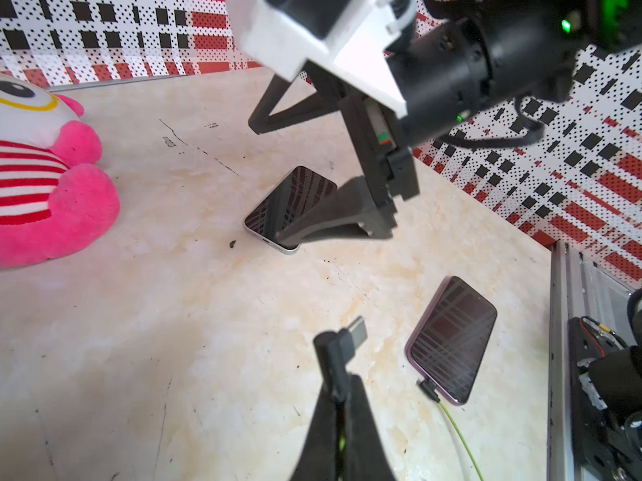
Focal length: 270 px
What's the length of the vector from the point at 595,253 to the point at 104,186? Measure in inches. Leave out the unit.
30.0

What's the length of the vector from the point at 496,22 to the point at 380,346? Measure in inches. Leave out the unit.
10.2

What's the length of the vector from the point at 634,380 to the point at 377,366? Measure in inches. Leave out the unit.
10.6

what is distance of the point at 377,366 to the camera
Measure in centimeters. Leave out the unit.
26.5

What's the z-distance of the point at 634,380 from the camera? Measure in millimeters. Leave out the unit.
257

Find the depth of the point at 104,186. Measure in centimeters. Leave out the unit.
23.3

